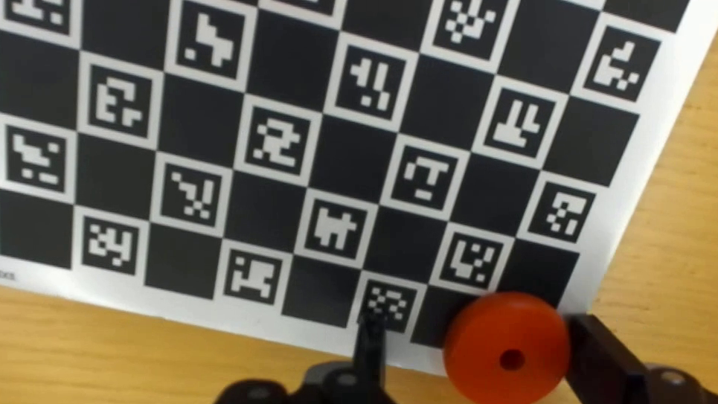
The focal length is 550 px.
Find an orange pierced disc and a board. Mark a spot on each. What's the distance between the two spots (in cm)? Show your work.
Orange pierced disc: at (508, 339), depth ~ 15.7 cm
Board: at (257, 168), depth ~ 14.6 cm
Gap across the image ~ 8.4 cm
Depth gap = 15.7 - 14.6 = 1.1 cm
Total distance = sqrt(gap across the image**2 + depth gap**2) = sqrt(8.4**2 + 1.1**2) = 8.5 cm
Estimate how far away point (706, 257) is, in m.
0.171
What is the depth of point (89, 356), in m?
0.173
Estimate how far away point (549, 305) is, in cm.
16.0
